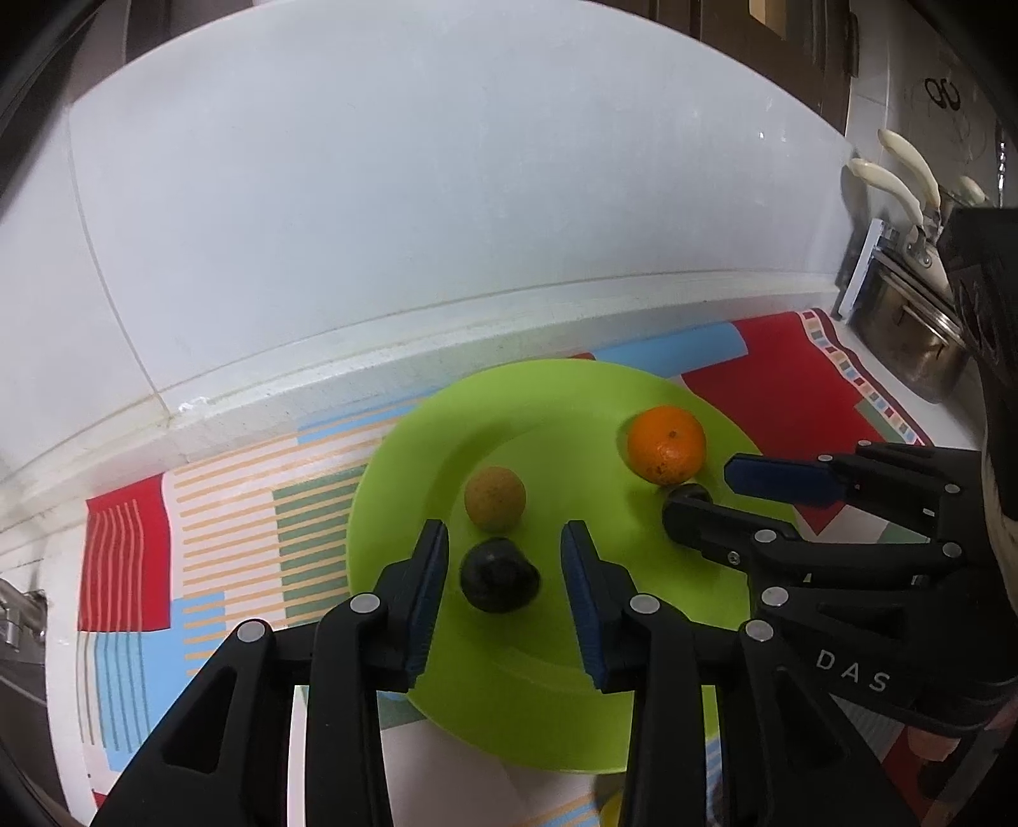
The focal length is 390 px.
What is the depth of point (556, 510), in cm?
18.4
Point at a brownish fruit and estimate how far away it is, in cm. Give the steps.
Location: (493, 495)
Opposite edges: (464, 499), (525, 499)
Apparent size = 525 − 464 = 61 px
True size ≈ 2.7 cm
Distance from the camera = focal length × true size ÷ apparent size = 390 × 2.7 ÷ 61 = 17.3 cm
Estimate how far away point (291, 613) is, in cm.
14.5
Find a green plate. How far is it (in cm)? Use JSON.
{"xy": [507, 684], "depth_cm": 12.2}
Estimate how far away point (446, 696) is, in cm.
11.4
